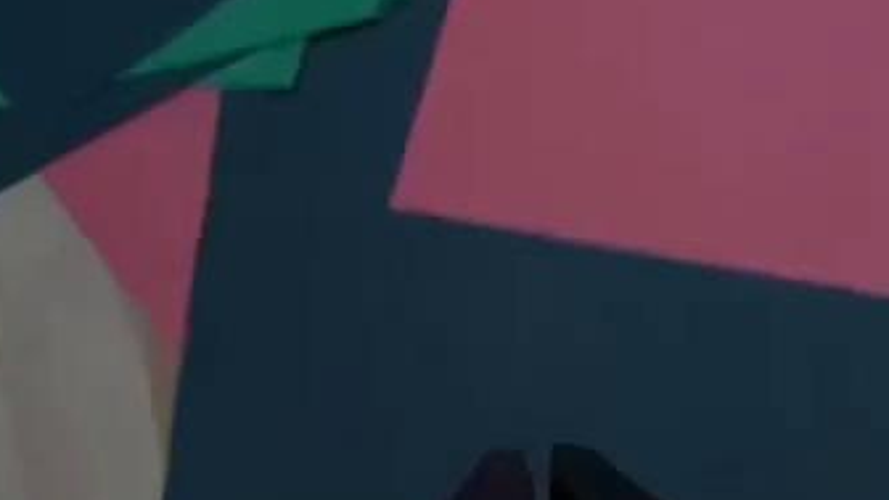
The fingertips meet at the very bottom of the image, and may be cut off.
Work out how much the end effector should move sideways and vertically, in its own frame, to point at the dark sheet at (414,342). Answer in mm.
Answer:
21 left and 38 down
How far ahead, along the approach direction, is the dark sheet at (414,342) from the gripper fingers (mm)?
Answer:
148
